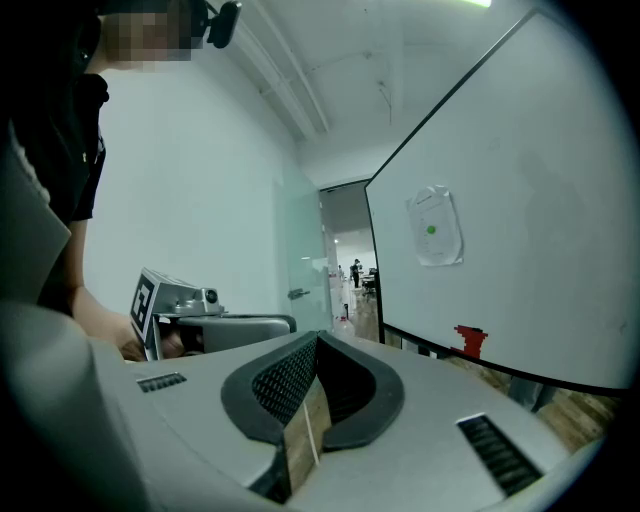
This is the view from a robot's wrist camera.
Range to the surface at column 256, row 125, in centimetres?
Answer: 142 cm
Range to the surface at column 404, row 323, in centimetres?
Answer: 64 cm
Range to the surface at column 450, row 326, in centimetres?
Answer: 41 cm
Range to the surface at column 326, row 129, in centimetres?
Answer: 223 cm
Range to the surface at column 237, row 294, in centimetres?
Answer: 96 cm
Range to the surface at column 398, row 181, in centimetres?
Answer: 64 cm
